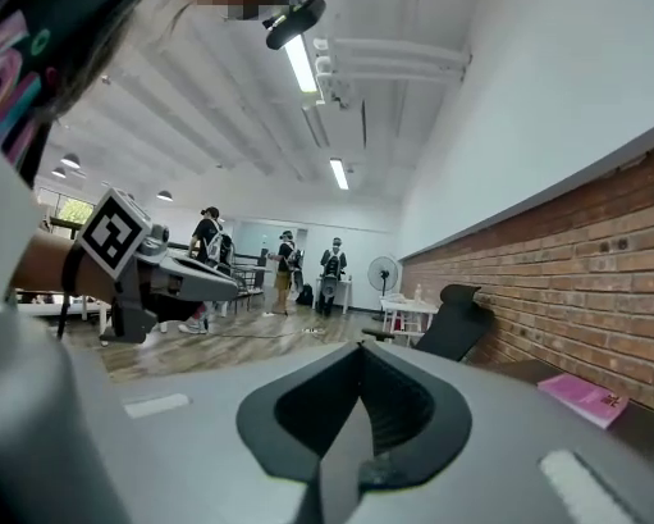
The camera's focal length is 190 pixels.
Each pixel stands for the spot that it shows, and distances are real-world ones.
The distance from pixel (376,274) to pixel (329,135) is 2.9 meters.
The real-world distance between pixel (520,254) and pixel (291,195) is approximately 4.7 meters.
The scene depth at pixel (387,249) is 4.2 meters.
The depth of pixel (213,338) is 2.1 meters.
